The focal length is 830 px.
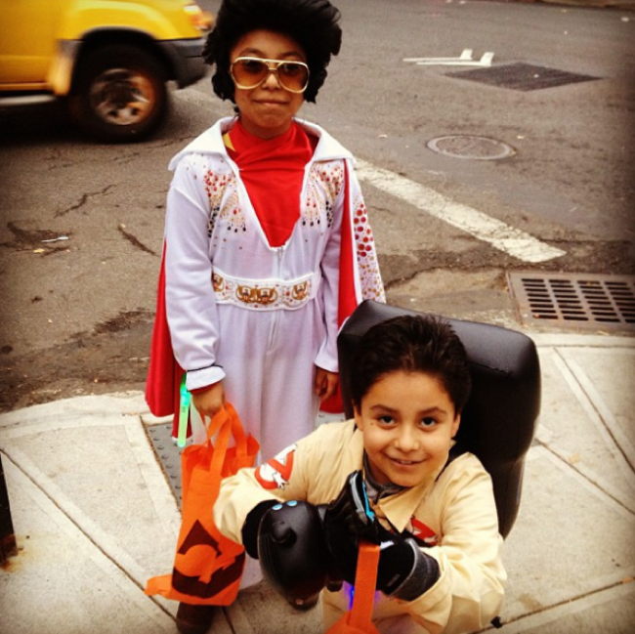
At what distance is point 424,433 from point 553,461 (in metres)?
1.89

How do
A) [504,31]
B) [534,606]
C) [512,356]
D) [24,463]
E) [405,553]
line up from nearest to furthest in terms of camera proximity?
[405,553] < [512,356] < [534,606] < [24,463] < [504,31]

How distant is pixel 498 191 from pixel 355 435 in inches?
198

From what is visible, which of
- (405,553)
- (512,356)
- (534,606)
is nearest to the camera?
(405,553)

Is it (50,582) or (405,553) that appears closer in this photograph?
(405,553)

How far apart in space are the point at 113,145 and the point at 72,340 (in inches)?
134

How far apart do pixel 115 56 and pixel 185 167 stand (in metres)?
5.38

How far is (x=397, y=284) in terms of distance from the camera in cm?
523

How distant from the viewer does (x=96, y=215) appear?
607cm

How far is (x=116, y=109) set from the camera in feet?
24.2

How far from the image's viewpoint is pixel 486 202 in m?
6.49

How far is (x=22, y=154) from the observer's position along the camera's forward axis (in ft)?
23.6

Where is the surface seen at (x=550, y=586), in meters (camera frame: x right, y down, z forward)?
(0.81, 0.94, 2.89)

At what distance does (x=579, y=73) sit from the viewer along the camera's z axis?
1080cm

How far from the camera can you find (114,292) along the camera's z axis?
5.05m

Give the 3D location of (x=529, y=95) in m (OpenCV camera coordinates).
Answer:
(2.49, -2.60, 9.76)

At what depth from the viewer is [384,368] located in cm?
183

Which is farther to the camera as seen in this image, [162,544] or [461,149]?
[461,149]

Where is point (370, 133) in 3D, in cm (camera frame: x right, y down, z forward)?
(52, -179, 810)

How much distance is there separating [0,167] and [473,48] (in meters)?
7.98

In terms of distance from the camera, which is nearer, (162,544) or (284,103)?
(284,103)

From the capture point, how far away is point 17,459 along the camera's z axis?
3408 mm

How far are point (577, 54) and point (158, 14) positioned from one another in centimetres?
723
